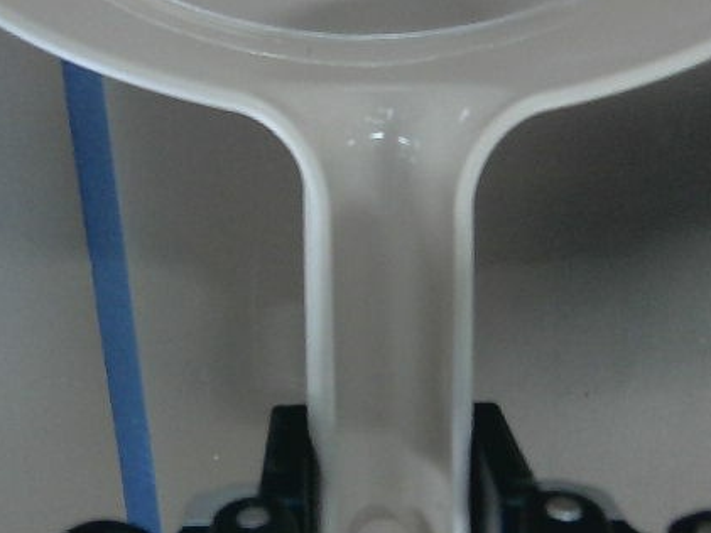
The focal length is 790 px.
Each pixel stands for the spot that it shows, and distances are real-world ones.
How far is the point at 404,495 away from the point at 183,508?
0.371ft

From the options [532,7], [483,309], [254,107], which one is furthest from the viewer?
[483,309]

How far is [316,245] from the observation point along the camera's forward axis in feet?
0.489

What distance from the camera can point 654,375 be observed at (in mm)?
243

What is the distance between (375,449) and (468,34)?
4.17 inches

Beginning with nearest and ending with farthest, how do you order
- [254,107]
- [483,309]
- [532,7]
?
[254,107], [532,7], [483,309]

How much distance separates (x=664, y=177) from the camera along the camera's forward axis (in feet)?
0.731

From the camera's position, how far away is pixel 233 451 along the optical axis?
0.239m

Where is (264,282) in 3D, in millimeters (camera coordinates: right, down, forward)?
(-26, 5, 223)

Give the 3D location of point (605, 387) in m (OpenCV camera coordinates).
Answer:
(0.076, 0.037, 0.243)

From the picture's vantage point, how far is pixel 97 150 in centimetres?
20.7

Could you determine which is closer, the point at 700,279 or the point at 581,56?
the point at 581,56

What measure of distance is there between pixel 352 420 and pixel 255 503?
0.141 ft

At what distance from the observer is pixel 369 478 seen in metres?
0.154

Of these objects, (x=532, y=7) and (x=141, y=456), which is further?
(x=141, y=456)

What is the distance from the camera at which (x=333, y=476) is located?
15.0 cm

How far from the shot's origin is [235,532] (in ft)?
0.346

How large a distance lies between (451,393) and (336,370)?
22mm

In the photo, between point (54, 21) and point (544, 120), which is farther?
point (544, 120)

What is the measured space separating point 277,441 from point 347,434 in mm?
20

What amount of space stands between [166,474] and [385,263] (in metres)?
0.125

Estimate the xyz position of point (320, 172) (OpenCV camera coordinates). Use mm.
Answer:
(-7, -18, 149)

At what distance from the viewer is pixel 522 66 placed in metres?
0.168
